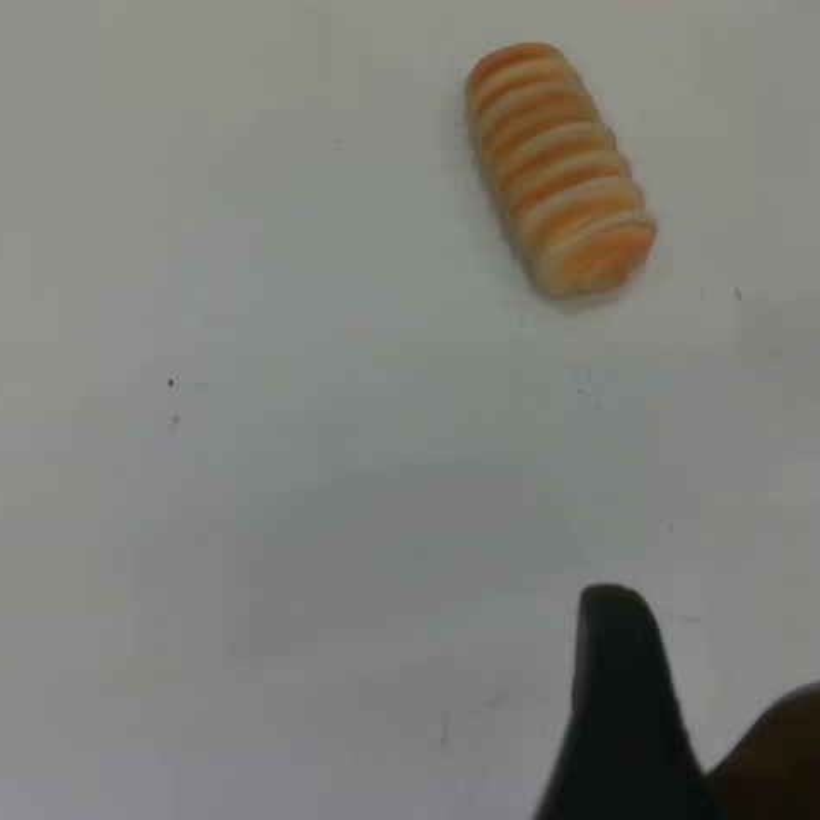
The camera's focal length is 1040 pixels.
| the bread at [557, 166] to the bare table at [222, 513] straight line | 22.2 cm. |
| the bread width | 6.5 cm. |
